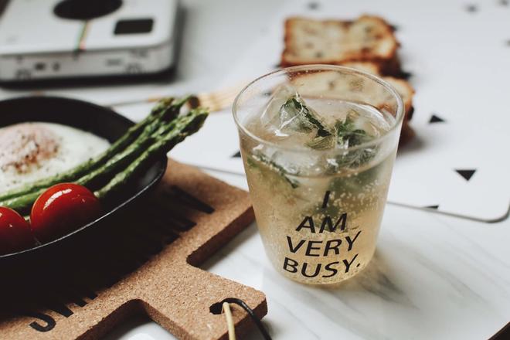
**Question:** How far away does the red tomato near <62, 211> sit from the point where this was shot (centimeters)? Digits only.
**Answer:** 45.5

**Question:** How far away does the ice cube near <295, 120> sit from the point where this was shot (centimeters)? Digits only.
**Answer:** 43.7

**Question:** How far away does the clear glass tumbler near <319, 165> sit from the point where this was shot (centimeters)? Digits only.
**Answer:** 40.6

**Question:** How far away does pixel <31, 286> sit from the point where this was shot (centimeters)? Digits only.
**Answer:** 46.0

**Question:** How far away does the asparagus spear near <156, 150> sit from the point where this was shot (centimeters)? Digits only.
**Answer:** 49.1

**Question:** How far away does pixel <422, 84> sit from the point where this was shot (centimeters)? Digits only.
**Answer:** 60.7

